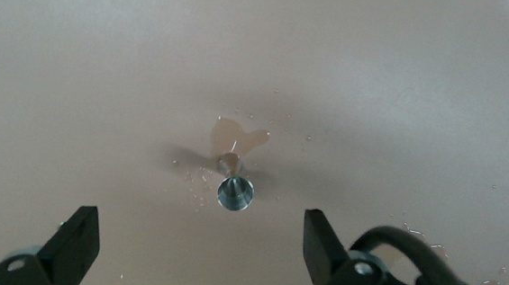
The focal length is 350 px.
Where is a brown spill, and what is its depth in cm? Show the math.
Location: (230, 138)
Opposite edges: (211, 138), (268, 138)
Size in the image = 268 − 211 = 57 px
Real size ≈ 9.3 cm
Distance = focal length × real size ÷ size in the image = 350 × 9.3 ÷ 57 = 57.1 cm
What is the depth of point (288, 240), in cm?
59.2
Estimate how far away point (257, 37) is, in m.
0.544
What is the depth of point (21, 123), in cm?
54.2
